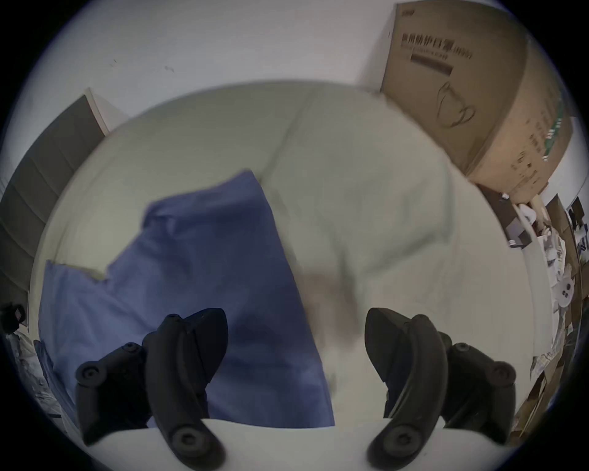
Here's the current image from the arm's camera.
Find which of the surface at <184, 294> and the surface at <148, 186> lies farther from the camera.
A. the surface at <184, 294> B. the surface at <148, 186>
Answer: B.
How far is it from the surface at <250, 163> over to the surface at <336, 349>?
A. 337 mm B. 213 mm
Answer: B.
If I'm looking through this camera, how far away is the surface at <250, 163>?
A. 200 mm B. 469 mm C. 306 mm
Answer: A.
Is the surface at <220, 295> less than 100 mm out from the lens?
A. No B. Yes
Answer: A.
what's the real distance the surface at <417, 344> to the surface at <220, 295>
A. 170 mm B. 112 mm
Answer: A.
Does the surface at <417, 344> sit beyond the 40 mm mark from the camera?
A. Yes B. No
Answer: A.
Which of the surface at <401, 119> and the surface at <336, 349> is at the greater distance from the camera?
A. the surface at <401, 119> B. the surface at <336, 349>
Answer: A.
